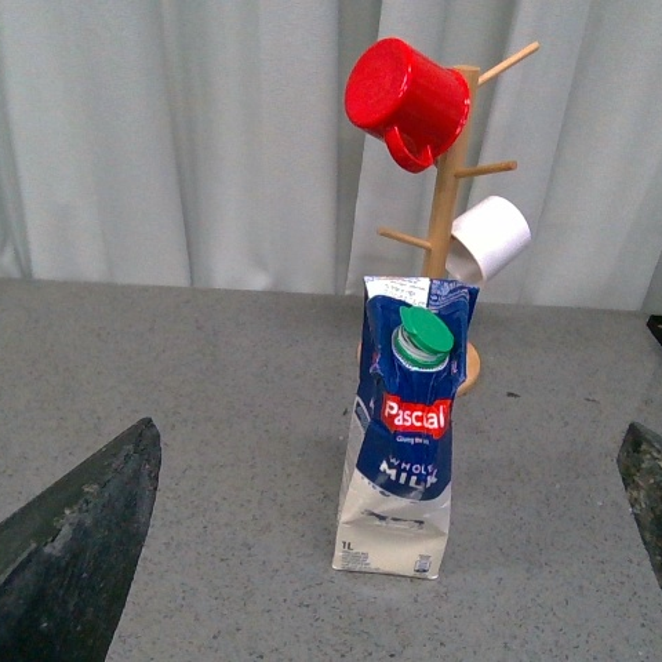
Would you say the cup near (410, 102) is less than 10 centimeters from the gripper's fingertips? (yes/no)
no
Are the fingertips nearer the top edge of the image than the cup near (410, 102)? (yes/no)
no
